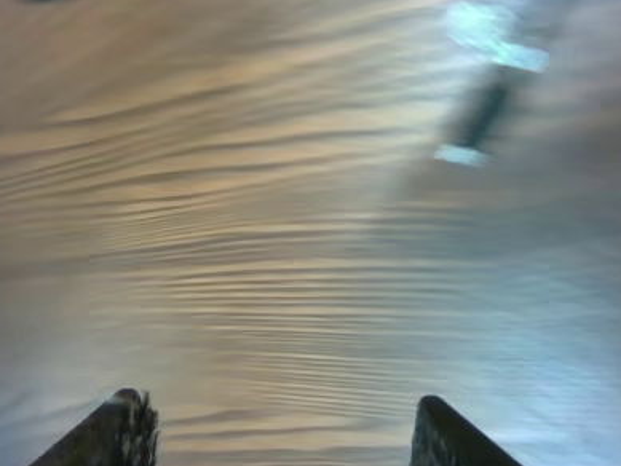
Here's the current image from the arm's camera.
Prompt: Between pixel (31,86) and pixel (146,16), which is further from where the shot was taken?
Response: pixel (31,86)

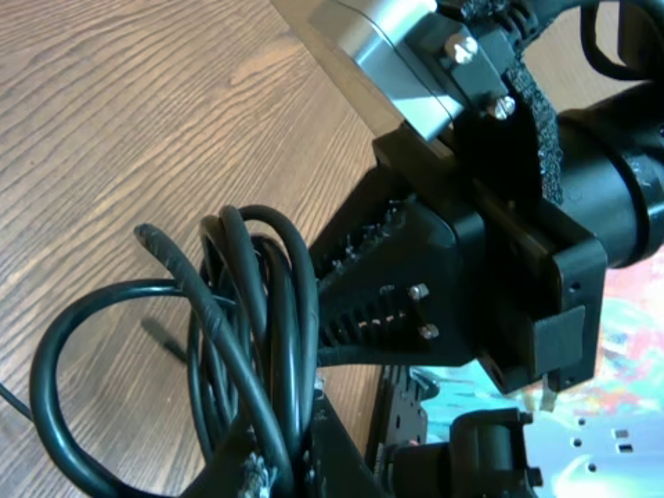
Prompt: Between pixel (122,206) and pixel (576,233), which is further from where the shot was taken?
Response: pixel (122,206)

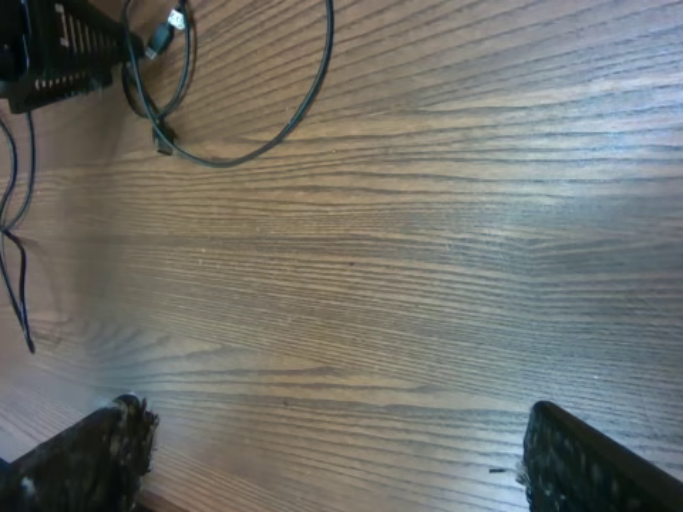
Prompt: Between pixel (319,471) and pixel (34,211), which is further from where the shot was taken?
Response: pixel (34,211)

